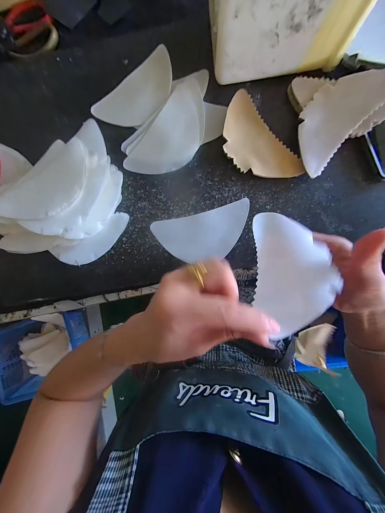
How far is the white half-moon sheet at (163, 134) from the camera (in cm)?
27.3
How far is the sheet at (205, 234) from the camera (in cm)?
26.6
